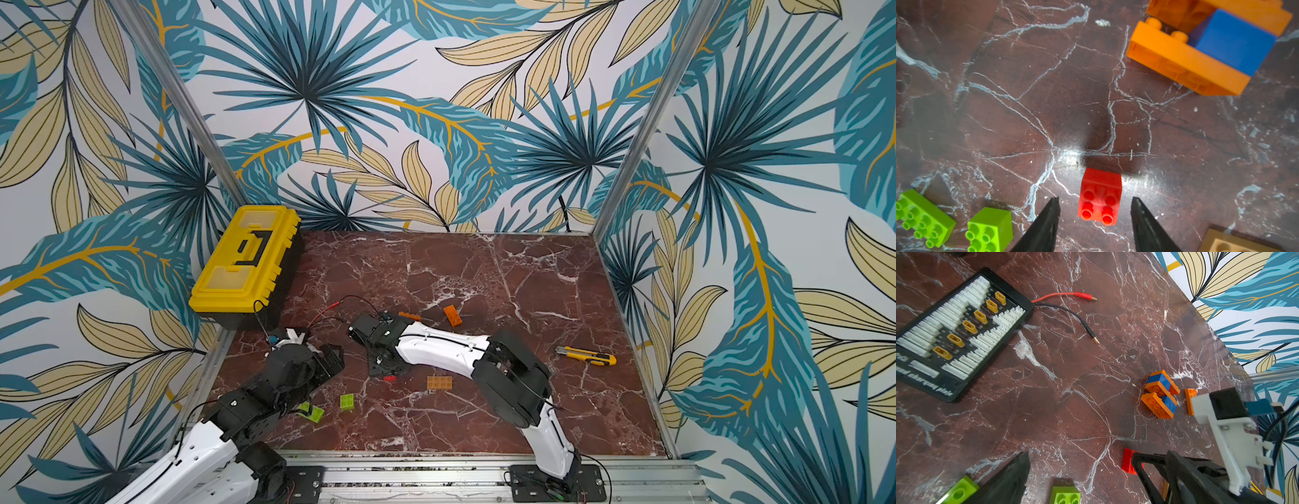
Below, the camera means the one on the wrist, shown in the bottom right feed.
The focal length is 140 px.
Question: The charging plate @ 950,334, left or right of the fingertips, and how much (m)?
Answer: 0.146 metres left

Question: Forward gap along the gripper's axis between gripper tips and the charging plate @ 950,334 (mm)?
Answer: 81 millimetres

